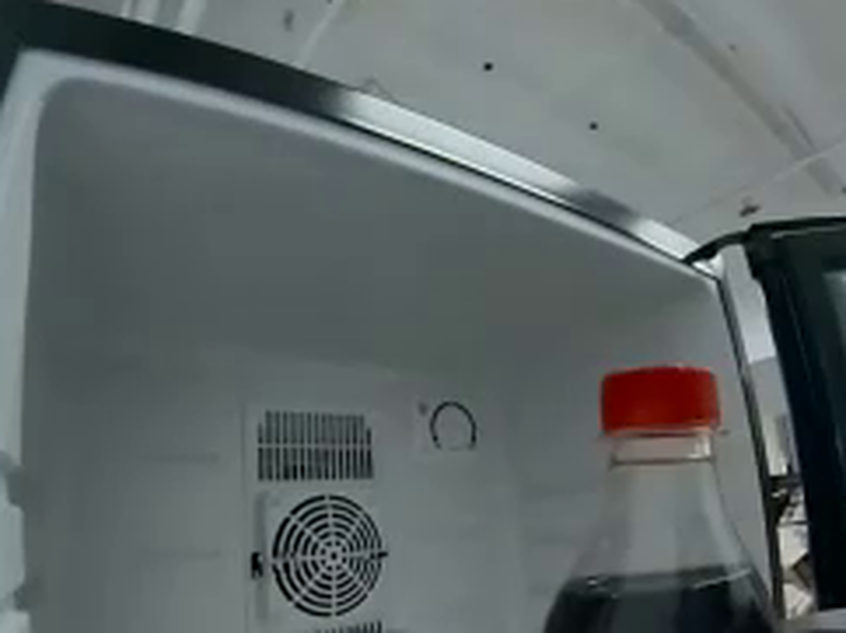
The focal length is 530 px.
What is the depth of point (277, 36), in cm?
225.5
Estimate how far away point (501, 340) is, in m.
0.373
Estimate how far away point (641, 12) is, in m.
2.028
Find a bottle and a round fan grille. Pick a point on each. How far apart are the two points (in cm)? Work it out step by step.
Bottle: pixel (704, 603), depth: about 10.6 cm
Round fan grille: pixel (330, 550), depth: about 34.5 cm
Offset in the image plane: about 12.3 cm
Depth offset = 34.5 - 10.6 = 23.9 cm
Distance = sqrt(offset in the image plane^2 + depth offset^2) = sqrt(12.3^2 + 23.9^2) = 26.9 cm
